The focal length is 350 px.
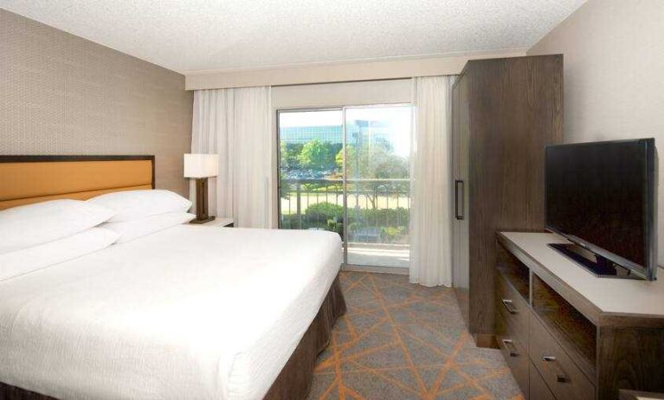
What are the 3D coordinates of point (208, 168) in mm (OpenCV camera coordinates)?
(-1439, -367, 4051)

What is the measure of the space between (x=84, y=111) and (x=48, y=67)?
41 cm

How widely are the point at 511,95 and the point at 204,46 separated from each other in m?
2.75

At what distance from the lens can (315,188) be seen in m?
4.92

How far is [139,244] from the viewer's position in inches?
104

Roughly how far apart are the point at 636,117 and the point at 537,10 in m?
1.16

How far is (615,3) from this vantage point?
83.3 inches

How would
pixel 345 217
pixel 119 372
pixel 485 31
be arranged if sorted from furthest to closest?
pixel 345 217 → pixel 485 31 → pixel 119 372

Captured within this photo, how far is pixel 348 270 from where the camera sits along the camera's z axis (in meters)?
4.39

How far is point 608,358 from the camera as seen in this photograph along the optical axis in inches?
47.3

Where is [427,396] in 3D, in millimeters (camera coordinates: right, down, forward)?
(553, 1139, 2023)

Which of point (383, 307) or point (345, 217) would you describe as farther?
point (345, 217)

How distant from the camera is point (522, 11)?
2613 millimetres

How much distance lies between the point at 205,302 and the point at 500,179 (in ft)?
6.96

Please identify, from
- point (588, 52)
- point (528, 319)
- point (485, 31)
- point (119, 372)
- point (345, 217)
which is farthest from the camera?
point (345, 217)

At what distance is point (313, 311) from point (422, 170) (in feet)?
7.84

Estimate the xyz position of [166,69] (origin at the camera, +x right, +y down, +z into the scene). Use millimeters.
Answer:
(-1936, -1525, 4078)

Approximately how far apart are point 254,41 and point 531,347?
320 centimetres

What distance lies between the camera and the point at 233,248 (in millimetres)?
2516

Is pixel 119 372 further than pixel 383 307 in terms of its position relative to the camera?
No

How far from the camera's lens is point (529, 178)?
250 centimetres

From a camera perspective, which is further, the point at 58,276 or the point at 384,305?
the point at 384,305

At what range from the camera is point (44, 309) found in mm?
1493
